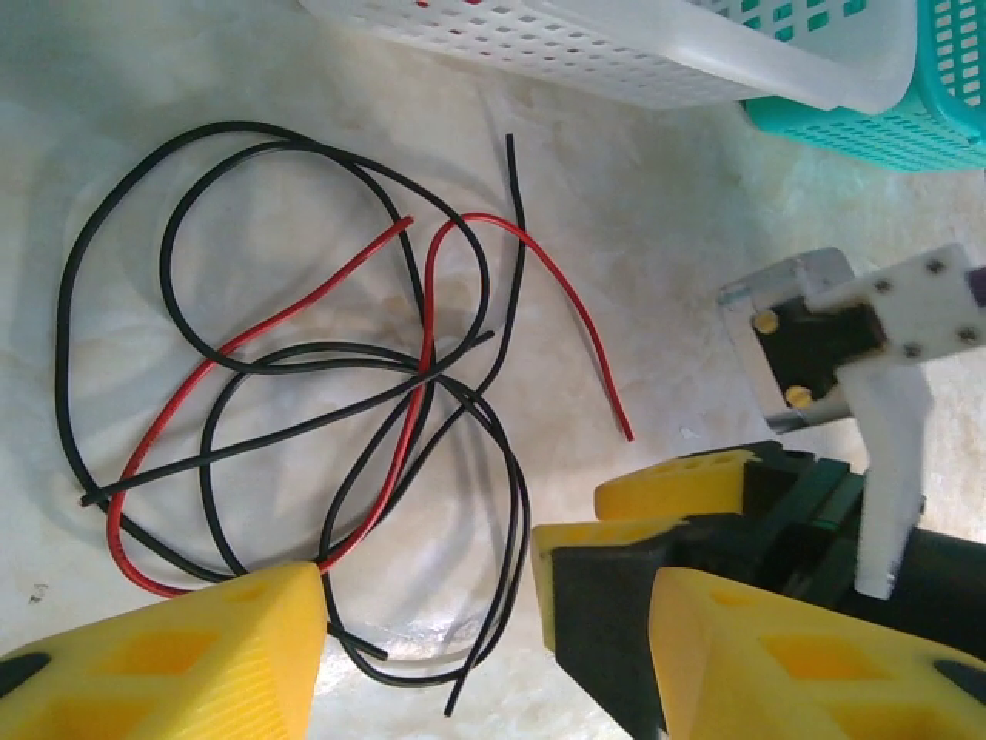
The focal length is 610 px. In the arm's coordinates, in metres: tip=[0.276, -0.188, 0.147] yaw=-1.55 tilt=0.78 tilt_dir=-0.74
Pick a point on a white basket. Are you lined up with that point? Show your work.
White basket: pixel (649, 45)
Where the gripper would land if lowered straight down: (261, 501)
Offset right in the picture ≈ 0.073 m
Offset up in the picture ≈ 0.132 m
Picture right, in the arm's axes = (cos(yaw), sin(yaw)) = (cos(-1.55), sin(-1.55)) = (0.021, -1.000)
Picture up, in the arm's axes = (-sin(yaw), cos(yaw)) = (1.000, 0.021)
Move = offset right * picture right + offset up * picture up = 0.073 * (0.021, -1.000) + 0.132 * (1.000, 0.021) = (0.134, -0.070) m
New position = tip + move = (0.276, -0.188) + (0.134, -0.070) = (0.410, -0.258) m
Distance to move = sqrt(0.134^2 + (-0.070)^2) = 0.151 m
Lined up (within 0.02 m)? 0.151 >= 0.02, so no
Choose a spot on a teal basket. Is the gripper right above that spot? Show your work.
Teal basket: pixel (932, 131)
Where the gripper would land if lowered straight down: (261, 501)
Offset right in the picture ≈ 0.287 m
Offset up in the picture ≈ 0.171 m
Picture right, in the arm's axes = (cos(yaw), sin(yaw)) = (cos(-1.55), sin(-1.55)) = (0.021, -1.000)
Picture up, in the arm's axes = (-sin(yaw), cos(yaw)) = (1.000, 0.021)
Move = offset right * picture right + offset up * picture up = 0.287 * (0.021, -1.000) + 0.171 * (1.000, 0.021) = (0.177, -0.283) m
New position = tip + move = (0.276, -0.188) + (0.177, -0.283) = (0.453, -0.471) m
Distance to move = sqrt(0.177^2 + (-0.283)^2) = 0.334 m
Lined up (within 0.02 m)? 0.334 >= 0.02, so no
